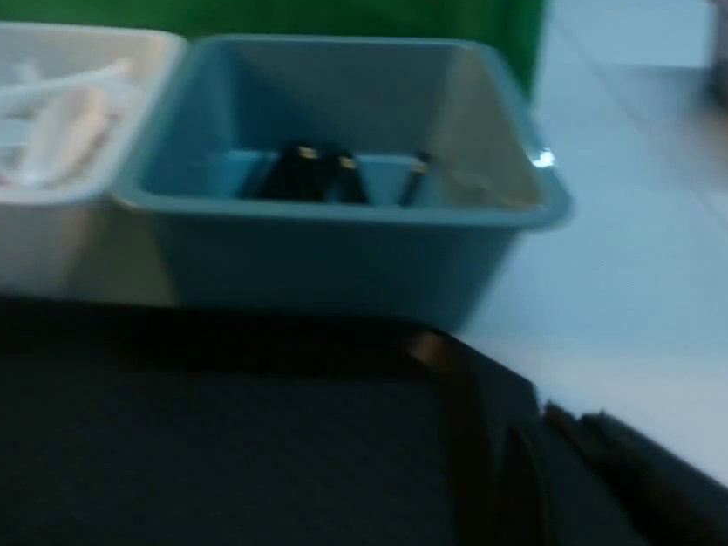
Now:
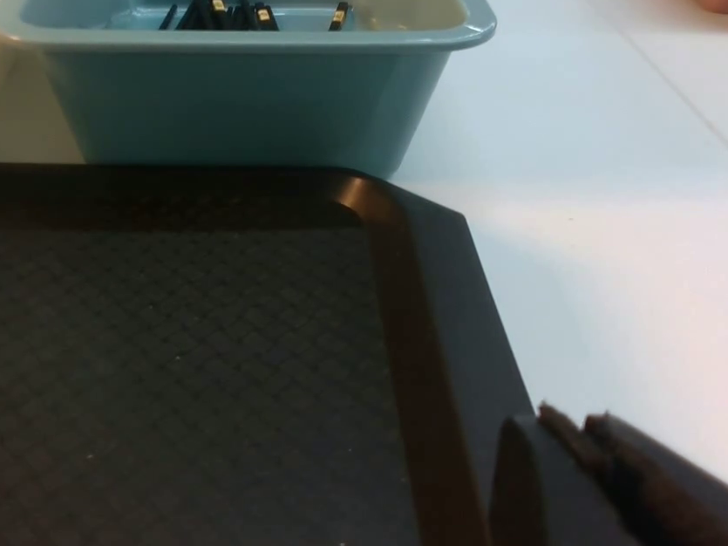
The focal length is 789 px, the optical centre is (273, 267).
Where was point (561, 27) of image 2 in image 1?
[638, 184]
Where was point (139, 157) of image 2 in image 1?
[225, 302]
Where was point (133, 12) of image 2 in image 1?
[228, 155]
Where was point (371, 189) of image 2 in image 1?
[443, 347]
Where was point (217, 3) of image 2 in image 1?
[307, 151]
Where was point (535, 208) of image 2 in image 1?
[607, 372]
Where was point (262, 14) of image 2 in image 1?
[348, 162]
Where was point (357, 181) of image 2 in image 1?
[429, 337]
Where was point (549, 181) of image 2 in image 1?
[622, 345]
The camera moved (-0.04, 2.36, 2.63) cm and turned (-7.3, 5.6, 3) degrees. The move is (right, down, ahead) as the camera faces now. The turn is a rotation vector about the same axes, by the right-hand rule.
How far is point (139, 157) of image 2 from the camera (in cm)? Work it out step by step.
Same point in image 1: (225, 302)
Lens distortion: small
With the camera's turn undone = (225, 302) rotated by (7.3, -5.6, -3) degrees = (146, 206)
Shift in y = 206 - 157 = 49 px
Pixels from centre = 206 - 267 = -61 px
Depth = (focal length × move down - pixels from centre × move ahead) / shift = (789 × 2.36 - (-61) × 2.63) / 49 = (1862.04 - (-160.43)) / 49 = 2022.47 / 49 = 41.3 cm
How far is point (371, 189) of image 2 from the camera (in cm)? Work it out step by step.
Same point in image 1: (443, 347)
Lens distortion: small
With the camera's turn undone = (443, 347) rotated by (7.3, -5.6, -3) degrees = (364, 239)
Shift in y = 239 - 189 = 50 px
Pixels from centre = 239 - 267 = -28 px
Depth = (focal length × move down - pixels from centre × move ahead) / shift = (789 × 2.36 - (-28) × 2.63) / 50 = (1862.04 - (-73.64)) / 50 = 1935.68 / 50 = 38.7 cm
